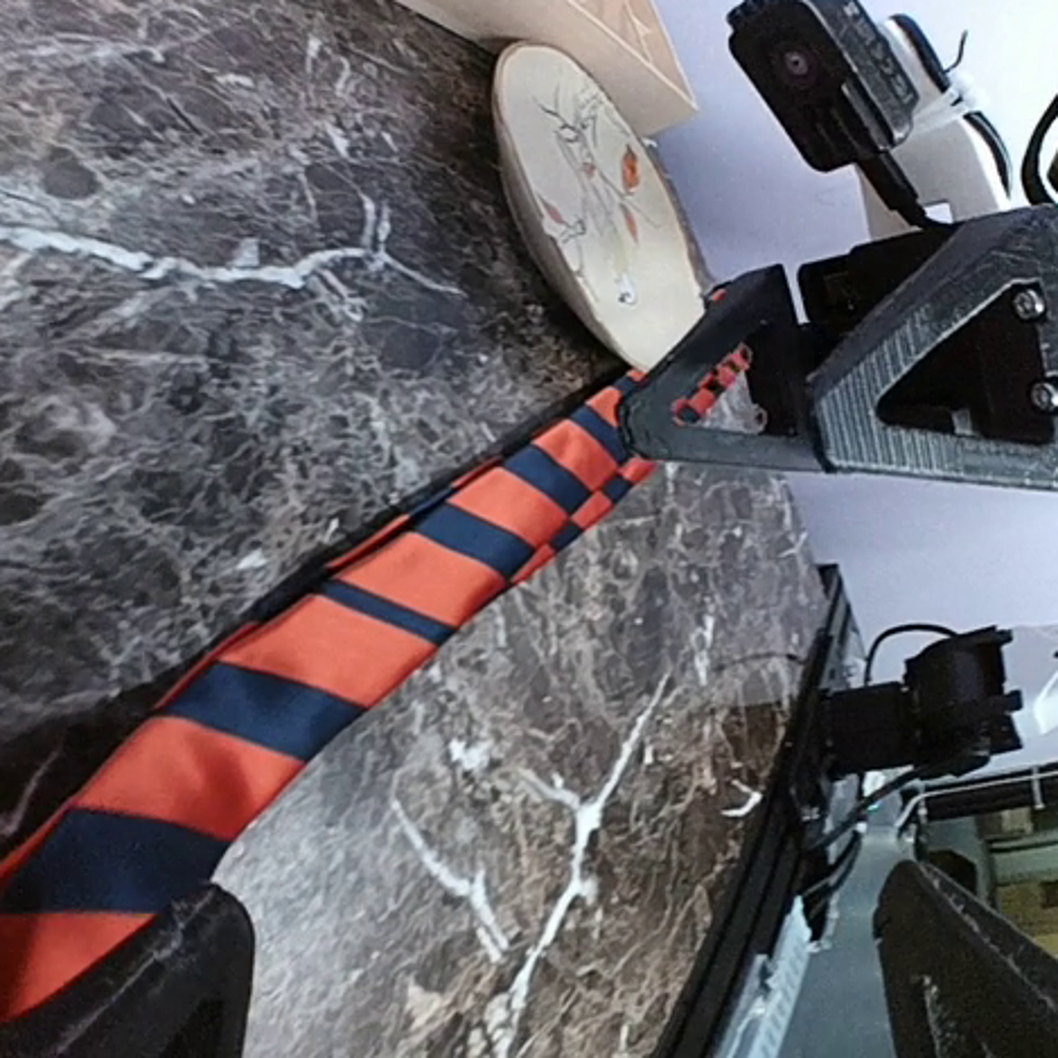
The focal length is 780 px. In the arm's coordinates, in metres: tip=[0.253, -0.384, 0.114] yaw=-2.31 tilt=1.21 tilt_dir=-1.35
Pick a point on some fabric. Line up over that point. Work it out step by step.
Fabric: at (145, 833)
Going straight down, the gripper lands at: (177, 883)
Gap right in the picture: about -0.014 m
Gap up in the picture: about 0.010 m
Picture right, in the arm's axes = (cos(yaw), sin(yaw)) = (cos(-2.31), sin(-2.31)) = (-0.674, -0.739)
Picture up, in the arm's axes = (-sin(yaw), cos(yaw)) = (0.739, -0.674)
Move = gap right * picture right + gap up * picture up = -0.014 * (-0.674, -0.739) + 0.010 * (0.739, -0.674) = (0.017, 0.004) m
Target = tip + move = (0.253, -0.384) + (0.017, 0.004) = (0.270, -0.380) m
Distance to move = sqrt(0.017^2 + 0.004^2) = 0.017 m
Lined up to begin with (within 0.02 m)? 0.017 < 0.02, so yes
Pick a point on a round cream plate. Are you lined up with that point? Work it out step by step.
Round cream plate: at (592, 201)
Going straight down, the gripper lands at: (177, 883)
Gap right in the picture: about 0.156 m
Gap up in the picture: about 0.335 m
Picture right, in the arm's axes = (cos(yaw), sin(yaw)) = (cos(-2.31), sin(-2.31)) = (-0.674, -0.739)
Picture up, in the arm's axes = (-sin(yaw), cos(yaw)) = (0.739, -0.674)
Move = gap right * picture right + gap up * picture up = 0.156 * (-0.674, -0.739) + 0.335 * (0.739, -0.674) = (0.142, -0.341) m
Target = tip + move = (0.253, -0.384) + (0.142, -0.341) = (0.395, -0.725) m
Distance to move = sqrt(0.142^2 + (-0.341)^2) = 0.369 m
Lined up (within 0.02 m)? 0.369 >= 0.02, so no
